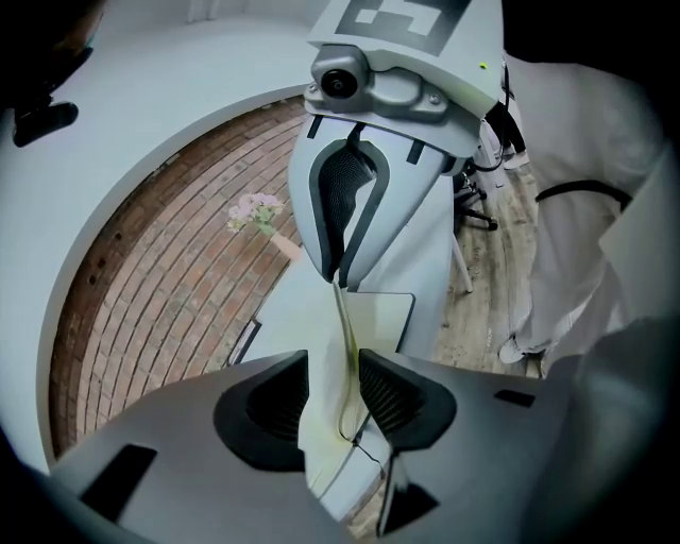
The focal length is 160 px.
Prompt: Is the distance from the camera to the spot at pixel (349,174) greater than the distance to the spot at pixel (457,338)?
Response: No.

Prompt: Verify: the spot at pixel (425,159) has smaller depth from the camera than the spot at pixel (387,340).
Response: Yes.

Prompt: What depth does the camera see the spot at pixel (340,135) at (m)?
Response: Roughly 0.095 meters.

